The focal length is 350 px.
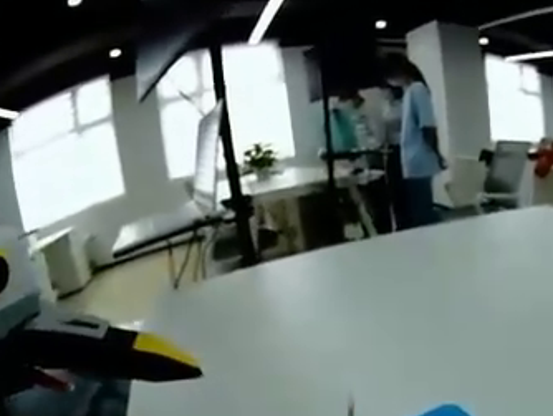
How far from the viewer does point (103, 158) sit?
13.296ft

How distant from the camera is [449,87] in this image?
3433mm

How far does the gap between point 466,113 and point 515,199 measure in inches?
86.36

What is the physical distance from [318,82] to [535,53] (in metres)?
4.356

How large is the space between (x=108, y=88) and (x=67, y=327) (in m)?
4.587

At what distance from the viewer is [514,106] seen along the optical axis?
167.42 inches

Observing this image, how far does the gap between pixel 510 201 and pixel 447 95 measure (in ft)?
6.956

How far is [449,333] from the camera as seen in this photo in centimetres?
35.2

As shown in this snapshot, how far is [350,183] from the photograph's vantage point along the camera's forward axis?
215.1 centimetres

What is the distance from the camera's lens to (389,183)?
7.426ft

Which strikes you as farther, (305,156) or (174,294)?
(305,156)

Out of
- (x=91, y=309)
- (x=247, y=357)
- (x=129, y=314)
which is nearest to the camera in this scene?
(x=247, y=357)

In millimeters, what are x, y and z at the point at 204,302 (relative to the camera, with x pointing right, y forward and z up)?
(-128, 585, -157)

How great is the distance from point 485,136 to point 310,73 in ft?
9.288

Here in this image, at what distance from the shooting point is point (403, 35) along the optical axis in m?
4.292

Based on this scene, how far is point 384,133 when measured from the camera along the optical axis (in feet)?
8.001

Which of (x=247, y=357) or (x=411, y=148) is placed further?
(x=411, y=148)

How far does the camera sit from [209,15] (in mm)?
591

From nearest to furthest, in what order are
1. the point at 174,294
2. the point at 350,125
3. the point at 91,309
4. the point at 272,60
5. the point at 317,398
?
the point at 317,398, the point at 174,294, the point at 350,125, the point at 91,309, the point at 272,60

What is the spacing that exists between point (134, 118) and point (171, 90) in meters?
0.549

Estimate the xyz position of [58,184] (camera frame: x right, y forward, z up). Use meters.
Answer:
(-2.840, 3.947, 0.478)

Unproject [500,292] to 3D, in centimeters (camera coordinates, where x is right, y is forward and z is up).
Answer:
(32.0, 41.8, -11.0)

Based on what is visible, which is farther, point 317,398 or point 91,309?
point 91,309
